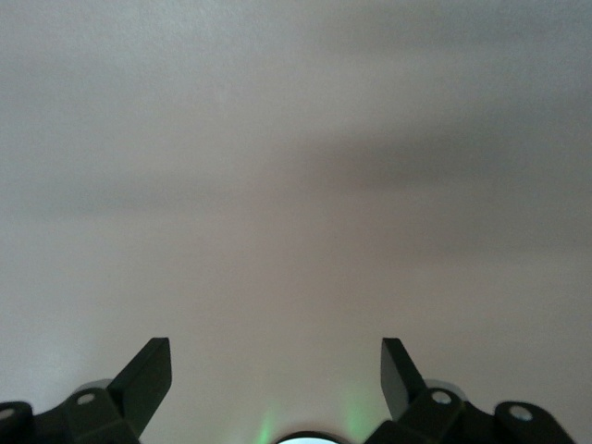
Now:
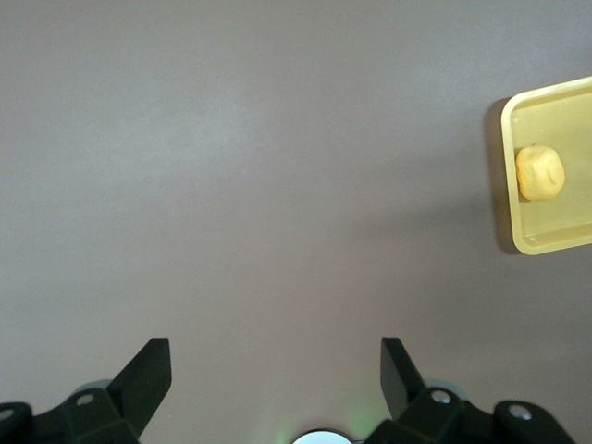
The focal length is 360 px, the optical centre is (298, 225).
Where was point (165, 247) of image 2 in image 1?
[81, 209]
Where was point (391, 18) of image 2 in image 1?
out of view
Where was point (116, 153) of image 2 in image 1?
out of view
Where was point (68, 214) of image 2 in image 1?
out of view
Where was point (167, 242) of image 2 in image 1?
[84, 202]
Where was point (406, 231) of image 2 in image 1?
[493, 224]
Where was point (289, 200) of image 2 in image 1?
[297, 151]
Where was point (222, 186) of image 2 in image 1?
[171, 114]
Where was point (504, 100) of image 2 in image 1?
out of view
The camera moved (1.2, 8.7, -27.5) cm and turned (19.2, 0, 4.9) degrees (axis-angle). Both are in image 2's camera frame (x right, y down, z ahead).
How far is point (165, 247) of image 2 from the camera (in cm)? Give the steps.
In image 1: (81, 209)
Lens distortion: small
Without the rotation = (81, 209) rotated by (-19.2, 0, -4.9) degrees = (74, 353)
Parallax in y = 353 − 247 = 106 px
Pixels from centre = 353 − 225 = 128 px
Depth = (focal length × move down − pixels from centre × move ahead) / parallax = (360 × 8.7 − 128 × (-27.5)) / 106 = (3132 − (-3520)) / 106 = 6652 / 106 = 62.8 cm
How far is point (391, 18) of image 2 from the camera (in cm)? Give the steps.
In image 1: out of view, so can't triangulate
Estimated depth ≈ 54.6 cm
